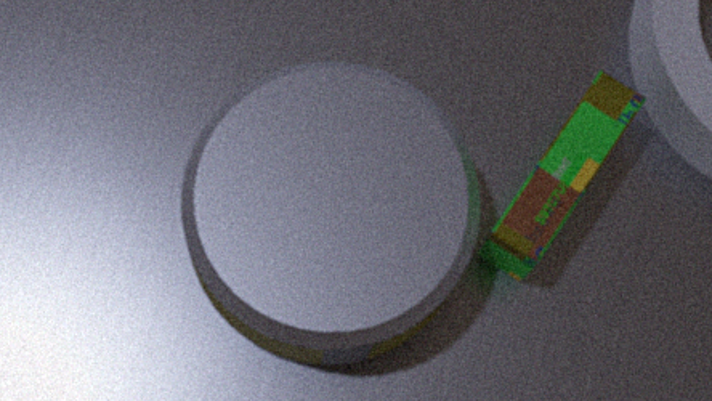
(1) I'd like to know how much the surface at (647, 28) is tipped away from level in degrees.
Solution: About 88 degrees.
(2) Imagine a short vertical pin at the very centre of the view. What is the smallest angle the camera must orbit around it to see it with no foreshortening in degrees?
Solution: About 72 degrees.
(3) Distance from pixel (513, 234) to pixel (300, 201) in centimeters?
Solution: About 6.2 cm.
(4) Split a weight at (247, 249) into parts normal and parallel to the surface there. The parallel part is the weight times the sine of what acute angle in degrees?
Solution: About 0 degrees.
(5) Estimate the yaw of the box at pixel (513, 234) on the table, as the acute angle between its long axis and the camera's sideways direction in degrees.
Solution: About 56 degrees.
